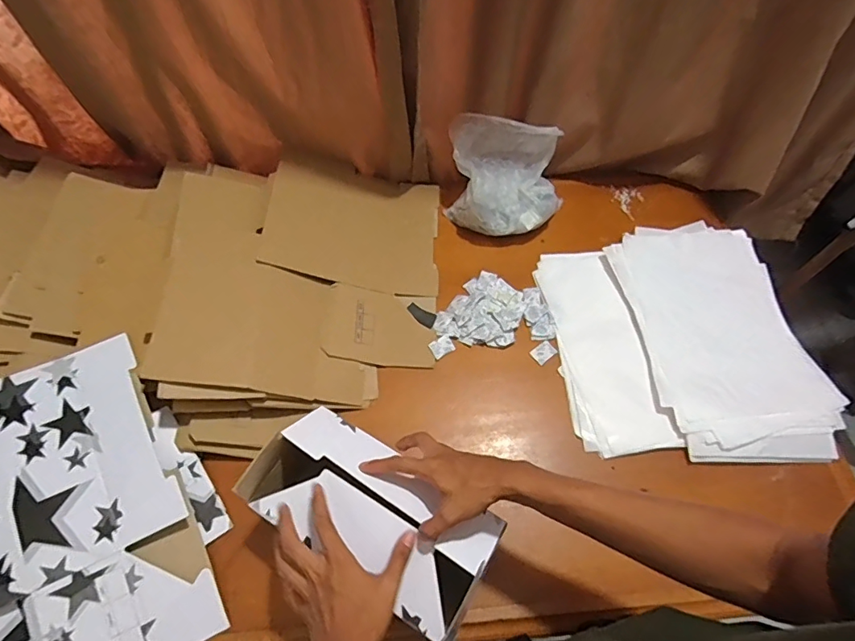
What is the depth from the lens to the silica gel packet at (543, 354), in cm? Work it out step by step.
Opposite edges: (533, 359), (552, 342)
Actual size across the line of sight ≈ 4.2 cm
Apparent size = √((552 − 533)² + (359 − 342)²) = 25 px
Focal length ≈ 490 px
Depth = focal length × actual size ÷ apparent size = 490 × 4.2 ÷ 25 = 82.3 cm
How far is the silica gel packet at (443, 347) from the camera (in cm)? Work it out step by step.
Opposite edges: (431, 353), (452, 340)
Actual size across the line of sight ≈ 4.0 cm
Apparent size = √((452 − 431)² + (353 − 340)²) = 25 px
Depth = focal length × actual size ÷ apparent size = 490 × 4.0 ÷ 25 = 78.4 cm
